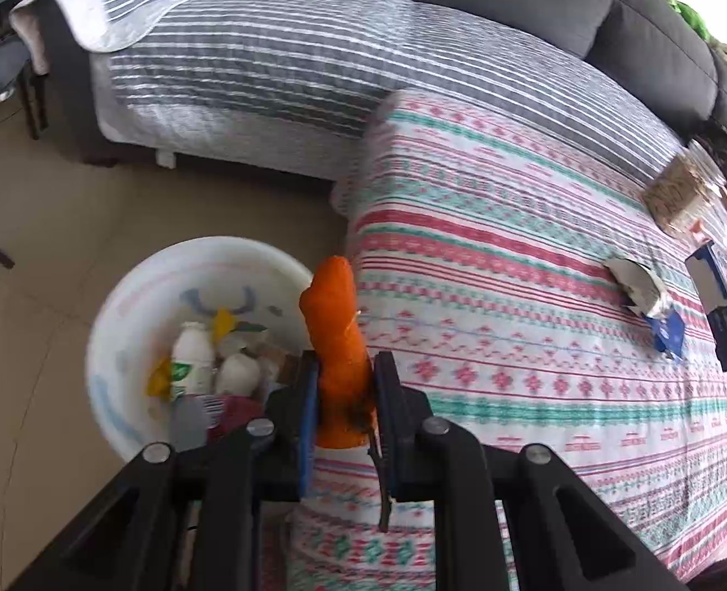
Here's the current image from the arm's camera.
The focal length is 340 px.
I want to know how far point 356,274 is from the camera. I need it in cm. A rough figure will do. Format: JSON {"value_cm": 25}
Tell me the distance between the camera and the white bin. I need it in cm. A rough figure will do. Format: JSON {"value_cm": 22}
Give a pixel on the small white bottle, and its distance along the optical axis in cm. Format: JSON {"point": [190, 361], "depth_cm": 26}
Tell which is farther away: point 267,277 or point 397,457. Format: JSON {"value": "point 267,277"}
